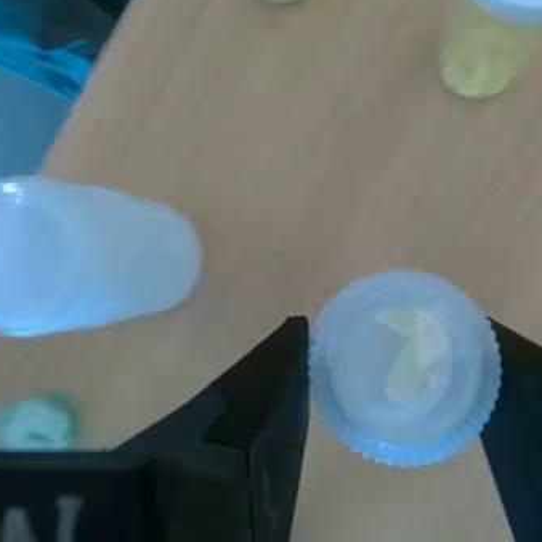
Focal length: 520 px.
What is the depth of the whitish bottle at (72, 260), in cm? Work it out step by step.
Actual span ~ 3.0 cm
Opposite edges: (72, 183), (72, 331)
Apparent span = 331 - 183 = 148 px
Depth = focal length * actual span / apparent span = 520 * 3.0 / 148 = 10.5 cm
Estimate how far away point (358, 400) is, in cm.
7.9
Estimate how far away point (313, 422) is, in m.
0.153
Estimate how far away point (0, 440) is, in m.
0.147
